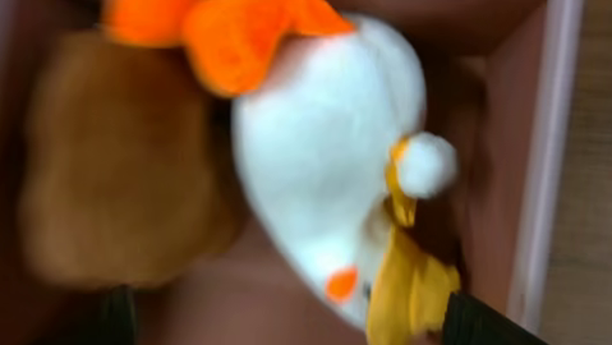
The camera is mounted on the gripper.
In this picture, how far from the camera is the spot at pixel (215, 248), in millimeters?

roughly 176 mm

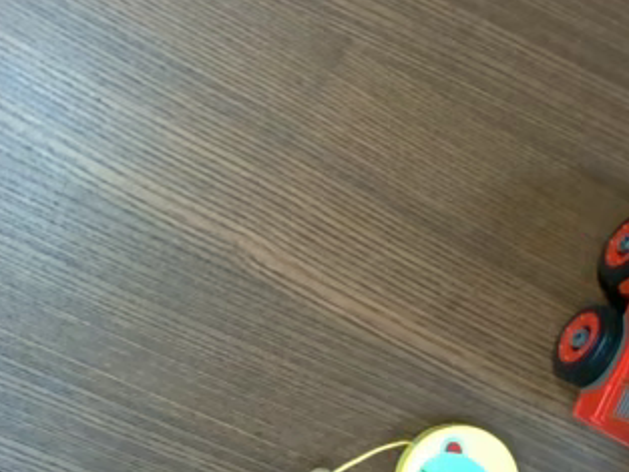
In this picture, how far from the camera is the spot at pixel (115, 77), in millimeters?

roughly 255 mm

